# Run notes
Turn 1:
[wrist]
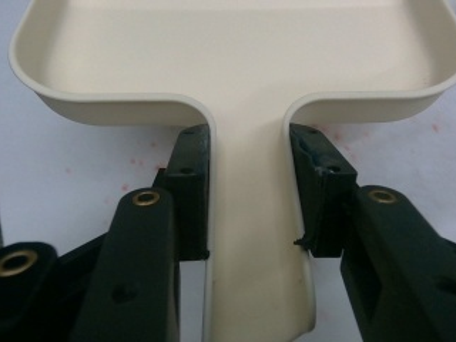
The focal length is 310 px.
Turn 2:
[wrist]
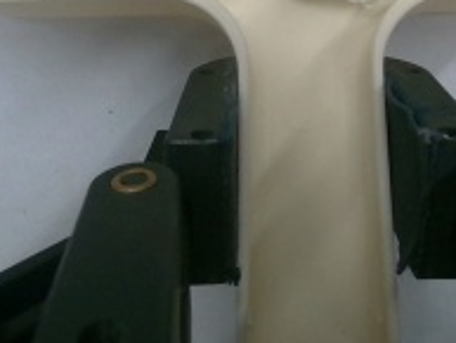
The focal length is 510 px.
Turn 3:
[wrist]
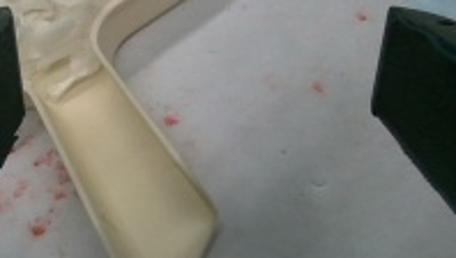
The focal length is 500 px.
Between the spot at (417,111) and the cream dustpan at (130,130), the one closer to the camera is the spot at (417,111).
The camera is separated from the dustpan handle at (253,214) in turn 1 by 97 millimeters.
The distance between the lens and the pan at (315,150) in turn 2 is 97 millimeters.
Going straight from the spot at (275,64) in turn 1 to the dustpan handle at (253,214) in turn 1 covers 64 millimeters.
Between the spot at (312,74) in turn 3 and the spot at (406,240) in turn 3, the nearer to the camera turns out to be the spot at (406,240) in turn 3.
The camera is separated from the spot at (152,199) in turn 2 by 68 millimeters.
